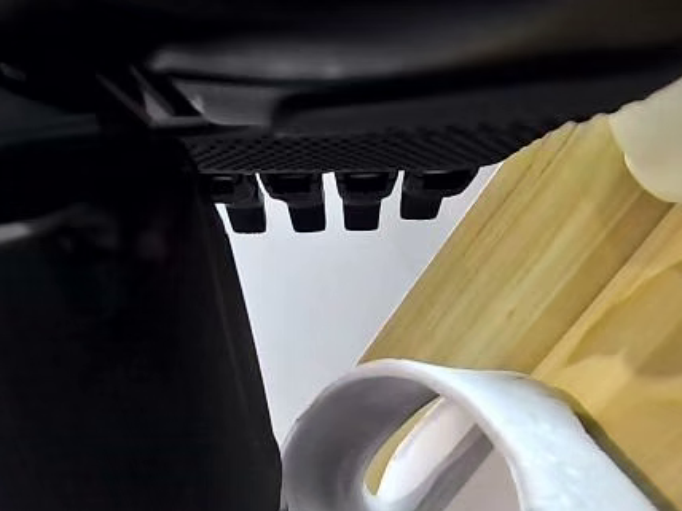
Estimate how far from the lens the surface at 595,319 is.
199 mm
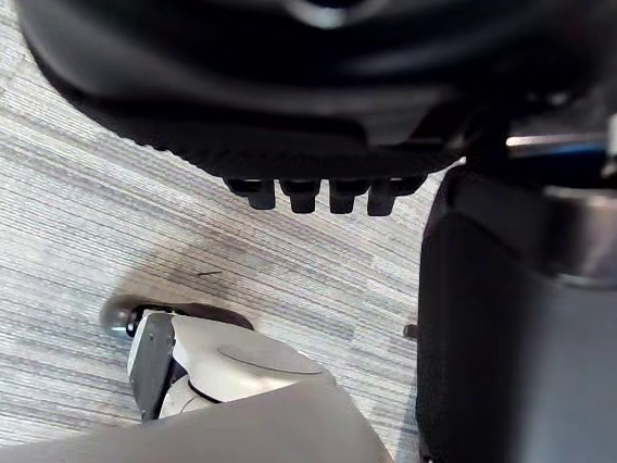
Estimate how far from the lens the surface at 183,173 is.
462 mm
